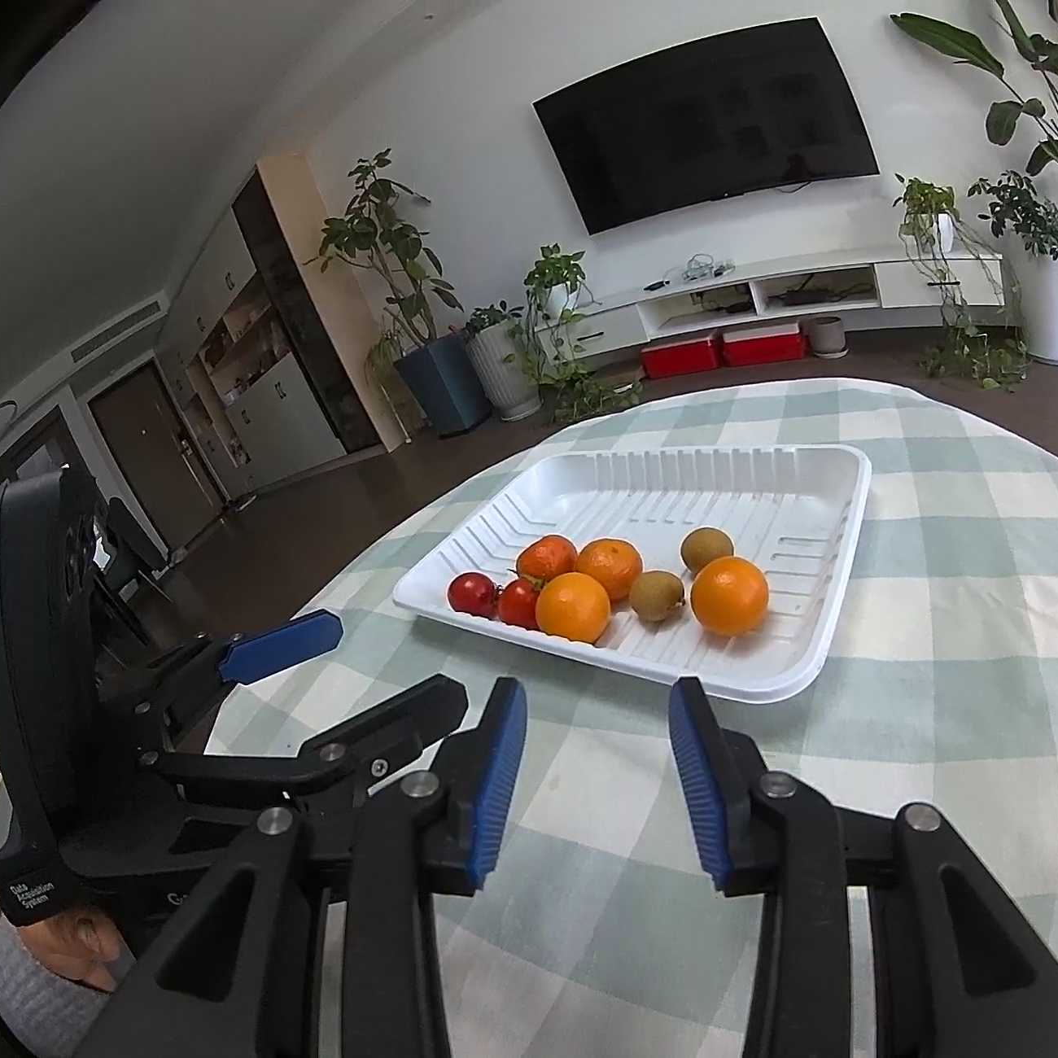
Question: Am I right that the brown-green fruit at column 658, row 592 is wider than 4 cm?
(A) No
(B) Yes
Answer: (A)

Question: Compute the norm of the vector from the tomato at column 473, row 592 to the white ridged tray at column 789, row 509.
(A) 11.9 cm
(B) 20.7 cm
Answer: (B)

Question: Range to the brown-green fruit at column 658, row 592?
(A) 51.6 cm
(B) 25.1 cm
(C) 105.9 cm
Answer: (B)

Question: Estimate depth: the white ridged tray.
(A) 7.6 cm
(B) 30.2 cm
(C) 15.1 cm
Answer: (B)

